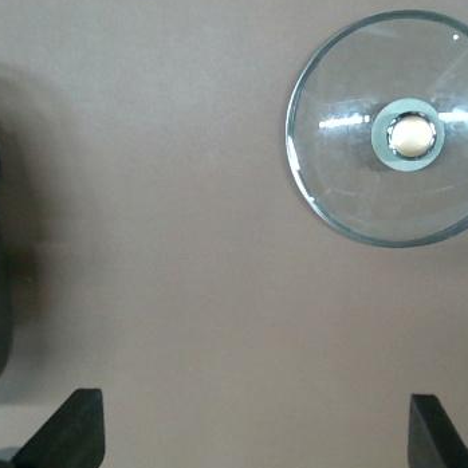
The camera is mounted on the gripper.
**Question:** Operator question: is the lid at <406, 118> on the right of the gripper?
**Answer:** yes

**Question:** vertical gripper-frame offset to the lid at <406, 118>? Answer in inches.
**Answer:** 5.2 inches up

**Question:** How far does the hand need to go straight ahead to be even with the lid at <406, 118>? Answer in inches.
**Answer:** about 13.1 inches

